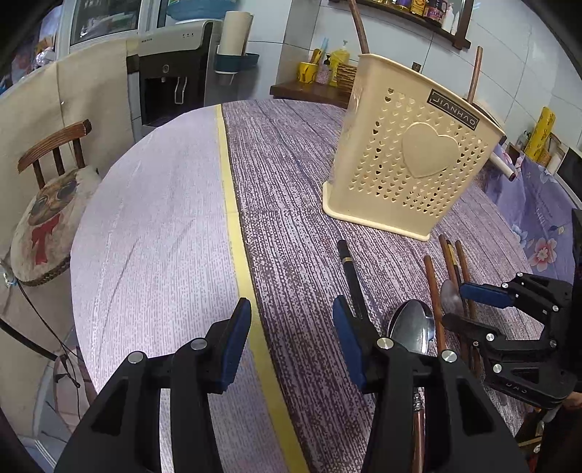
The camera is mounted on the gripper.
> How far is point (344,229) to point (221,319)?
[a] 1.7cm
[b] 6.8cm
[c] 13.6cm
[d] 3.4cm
[c]
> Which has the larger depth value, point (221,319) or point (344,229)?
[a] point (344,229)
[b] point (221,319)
[a]
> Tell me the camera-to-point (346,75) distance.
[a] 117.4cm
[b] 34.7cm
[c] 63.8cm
[c]
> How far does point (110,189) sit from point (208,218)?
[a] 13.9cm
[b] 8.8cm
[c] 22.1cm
[a]
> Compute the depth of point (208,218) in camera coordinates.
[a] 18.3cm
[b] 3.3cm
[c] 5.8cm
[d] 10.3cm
[a]
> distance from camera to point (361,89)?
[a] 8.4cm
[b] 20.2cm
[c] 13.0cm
[c]
